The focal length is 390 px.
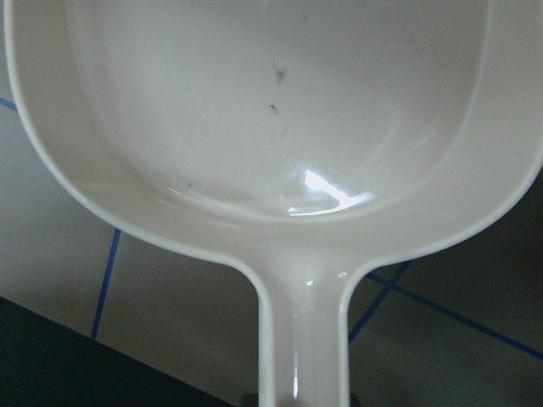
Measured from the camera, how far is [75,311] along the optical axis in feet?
2.36

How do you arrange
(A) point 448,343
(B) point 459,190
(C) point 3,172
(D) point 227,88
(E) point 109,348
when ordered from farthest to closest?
(E) point 109,348 → (C) point 3,172 → (A) point 448,343 → (D) point 227,88 → (B) point 459,190

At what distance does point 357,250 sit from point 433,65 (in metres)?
0.10

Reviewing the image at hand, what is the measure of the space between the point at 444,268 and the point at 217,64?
0.44 m

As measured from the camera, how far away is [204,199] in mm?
182

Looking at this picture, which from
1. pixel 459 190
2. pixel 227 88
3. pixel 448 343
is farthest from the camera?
pixel 448 343

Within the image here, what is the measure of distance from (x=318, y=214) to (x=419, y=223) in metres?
0.04

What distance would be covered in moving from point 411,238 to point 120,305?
2.108 feet

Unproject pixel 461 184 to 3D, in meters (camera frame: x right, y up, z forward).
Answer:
(0.081, 0.009, 0.168)

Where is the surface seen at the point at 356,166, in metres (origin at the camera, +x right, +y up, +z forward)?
(0.040, 0.018, 0.185)

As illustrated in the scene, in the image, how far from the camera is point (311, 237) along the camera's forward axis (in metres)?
0.16

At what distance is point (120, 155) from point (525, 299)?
21.01 inches

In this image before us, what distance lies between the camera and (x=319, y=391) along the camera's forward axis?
0.419ft

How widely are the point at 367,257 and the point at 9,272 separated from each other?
76.6 centimetres

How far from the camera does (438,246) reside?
0.15 m

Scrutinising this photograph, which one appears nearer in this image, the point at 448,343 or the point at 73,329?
the point at 448,343

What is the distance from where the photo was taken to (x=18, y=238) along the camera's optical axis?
0.67 metres

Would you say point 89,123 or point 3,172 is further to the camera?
point 3,172

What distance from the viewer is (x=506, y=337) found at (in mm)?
537

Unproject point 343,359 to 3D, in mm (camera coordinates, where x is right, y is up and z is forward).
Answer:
(24, -51, 131)

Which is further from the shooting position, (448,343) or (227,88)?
(448,343)

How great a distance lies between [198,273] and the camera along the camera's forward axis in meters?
0.62

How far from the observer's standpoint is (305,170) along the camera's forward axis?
185 mm
